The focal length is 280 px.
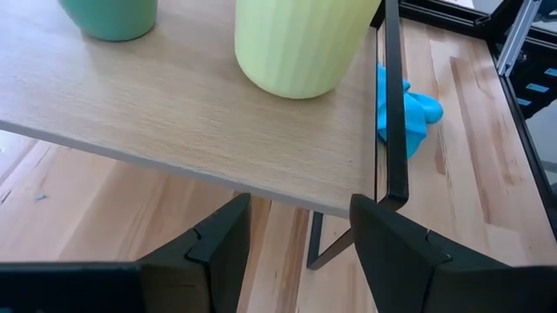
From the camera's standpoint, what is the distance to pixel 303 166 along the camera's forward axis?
0.576 ft

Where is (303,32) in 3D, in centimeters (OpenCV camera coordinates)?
(1.2, -6.8, 15.0)

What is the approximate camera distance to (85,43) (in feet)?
0.651

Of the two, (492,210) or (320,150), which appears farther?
(492,210)

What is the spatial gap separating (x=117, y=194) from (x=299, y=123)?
0.216 metres

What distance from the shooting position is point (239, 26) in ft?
0.573

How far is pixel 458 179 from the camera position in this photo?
379 mm

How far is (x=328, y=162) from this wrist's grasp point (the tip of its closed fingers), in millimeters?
75

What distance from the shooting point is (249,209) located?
94 mm

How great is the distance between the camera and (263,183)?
16.5 centimetres

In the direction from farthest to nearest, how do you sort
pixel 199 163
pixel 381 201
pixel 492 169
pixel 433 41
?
pixel 433 41, pixel 492 169, pixel 199 163, pixel 381 201

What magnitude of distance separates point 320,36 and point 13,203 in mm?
322

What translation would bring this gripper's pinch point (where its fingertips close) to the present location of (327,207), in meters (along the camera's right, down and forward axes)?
(0.018, 0.009, 0.056)

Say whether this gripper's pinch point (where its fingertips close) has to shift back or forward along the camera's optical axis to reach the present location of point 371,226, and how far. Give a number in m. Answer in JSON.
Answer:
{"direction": "back", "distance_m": 0.022}

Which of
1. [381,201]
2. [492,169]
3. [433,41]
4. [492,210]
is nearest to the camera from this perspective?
[381,201]

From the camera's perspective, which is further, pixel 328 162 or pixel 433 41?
pixel 433 41

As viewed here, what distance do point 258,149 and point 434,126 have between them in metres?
0.353

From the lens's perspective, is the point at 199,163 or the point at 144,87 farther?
the point at 144,87

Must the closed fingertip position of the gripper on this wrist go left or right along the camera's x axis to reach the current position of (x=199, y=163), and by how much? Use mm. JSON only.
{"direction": "left", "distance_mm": 57}

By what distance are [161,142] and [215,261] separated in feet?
0.408

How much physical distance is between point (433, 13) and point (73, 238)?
70.3 centimetres

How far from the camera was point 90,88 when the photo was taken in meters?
0.180

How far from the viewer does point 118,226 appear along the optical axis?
0.901 ft

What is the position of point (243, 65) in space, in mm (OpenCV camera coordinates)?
(-25, -64, 192)

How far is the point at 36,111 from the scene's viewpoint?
6.49 inches

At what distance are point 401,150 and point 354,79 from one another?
0.096 metres

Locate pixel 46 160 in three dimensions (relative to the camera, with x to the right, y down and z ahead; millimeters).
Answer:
(-248, 1, 296)
